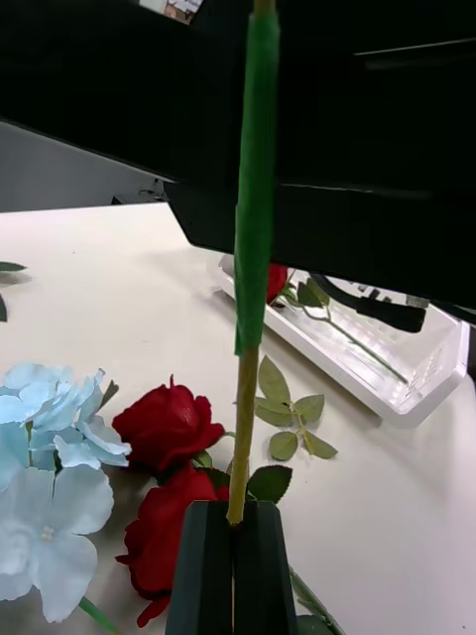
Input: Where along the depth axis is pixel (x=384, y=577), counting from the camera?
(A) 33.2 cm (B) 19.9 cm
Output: A
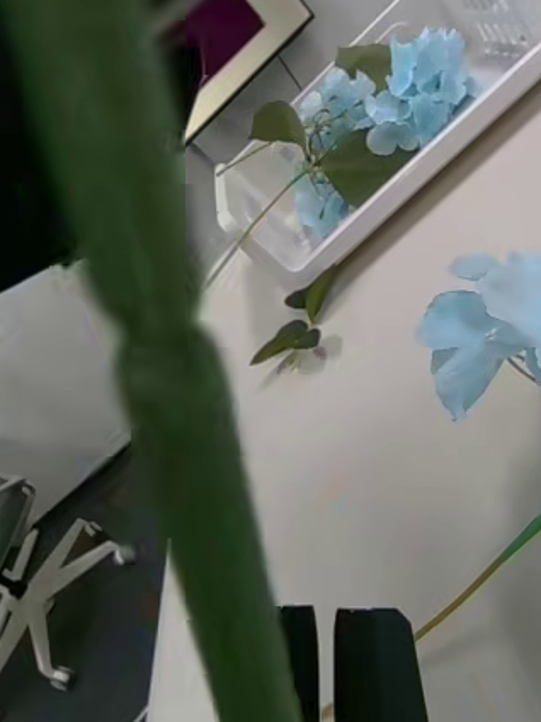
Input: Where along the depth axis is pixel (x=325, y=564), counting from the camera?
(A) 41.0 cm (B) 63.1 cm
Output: A
